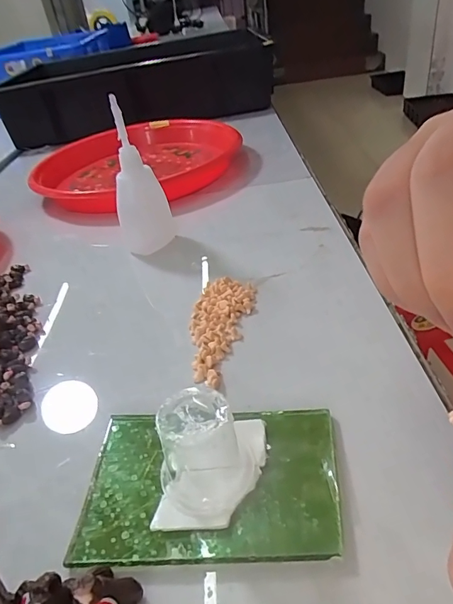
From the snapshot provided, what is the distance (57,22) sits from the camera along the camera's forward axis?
1.597 metres

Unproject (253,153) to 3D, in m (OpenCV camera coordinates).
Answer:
(0.031, -0.174, 0.510)

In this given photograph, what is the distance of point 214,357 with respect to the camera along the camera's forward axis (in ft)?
0.799

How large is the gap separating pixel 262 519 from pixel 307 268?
186 mm

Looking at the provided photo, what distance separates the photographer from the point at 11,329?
0.282 m

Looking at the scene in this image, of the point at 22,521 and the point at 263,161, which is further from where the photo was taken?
the point at 263,161

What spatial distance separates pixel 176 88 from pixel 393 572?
0.724 meters

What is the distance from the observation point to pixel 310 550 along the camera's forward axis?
6.07 inches

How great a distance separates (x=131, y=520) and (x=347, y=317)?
0.163 metres

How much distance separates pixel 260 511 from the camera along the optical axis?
0.541 feet

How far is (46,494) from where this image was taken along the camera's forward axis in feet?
0.630

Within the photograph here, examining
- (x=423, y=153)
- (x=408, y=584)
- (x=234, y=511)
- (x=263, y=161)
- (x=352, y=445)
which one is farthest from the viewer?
(x=263, y=161)

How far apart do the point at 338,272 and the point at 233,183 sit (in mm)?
207

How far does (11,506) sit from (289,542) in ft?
0.398

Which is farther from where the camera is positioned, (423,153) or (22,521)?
(22,521)

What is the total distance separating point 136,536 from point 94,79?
640mm

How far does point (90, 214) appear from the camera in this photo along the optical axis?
447 millimetres

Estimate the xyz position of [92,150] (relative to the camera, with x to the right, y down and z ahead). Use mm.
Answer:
(-175, -197, 565)

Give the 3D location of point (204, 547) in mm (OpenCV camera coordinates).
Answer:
(-8, 89, 158)

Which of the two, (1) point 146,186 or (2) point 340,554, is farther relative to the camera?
(1) point 146,186

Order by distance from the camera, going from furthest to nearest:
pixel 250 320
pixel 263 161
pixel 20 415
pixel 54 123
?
pixel 54 123
pixel 263 161
pixel 250 320
pixel 20 415

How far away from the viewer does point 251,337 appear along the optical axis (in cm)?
25.8

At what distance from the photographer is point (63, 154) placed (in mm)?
544
